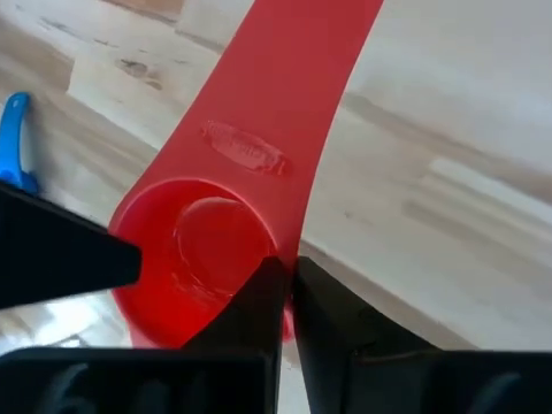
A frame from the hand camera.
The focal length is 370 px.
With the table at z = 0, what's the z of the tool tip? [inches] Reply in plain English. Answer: The drop is 5.5 in.
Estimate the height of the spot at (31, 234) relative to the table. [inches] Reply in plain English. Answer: It's 7.3 in up.
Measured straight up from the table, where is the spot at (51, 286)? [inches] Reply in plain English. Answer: Its height is 7.2 in.
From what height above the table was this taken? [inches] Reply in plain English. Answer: It's 9.4 in up.
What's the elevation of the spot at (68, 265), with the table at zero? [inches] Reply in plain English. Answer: It's 7.0 in up.
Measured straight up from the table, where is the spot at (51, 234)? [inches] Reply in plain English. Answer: Its height is 7.2 in.
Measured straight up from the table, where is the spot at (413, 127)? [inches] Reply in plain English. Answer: It's 0.0 in up.
